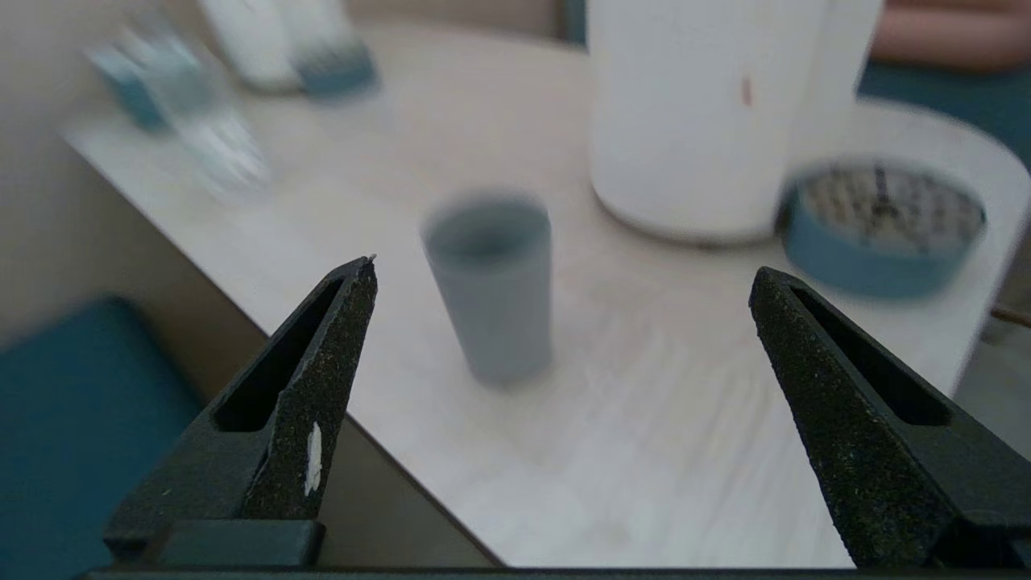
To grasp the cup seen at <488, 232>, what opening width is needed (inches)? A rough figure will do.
That'd be about 3 inches.
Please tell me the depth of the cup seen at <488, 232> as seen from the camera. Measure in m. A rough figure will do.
Estimated at 0.34 metres.
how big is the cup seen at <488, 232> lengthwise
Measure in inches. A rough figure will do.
I'd put the cup seen at <488, 232> at 5 inches.
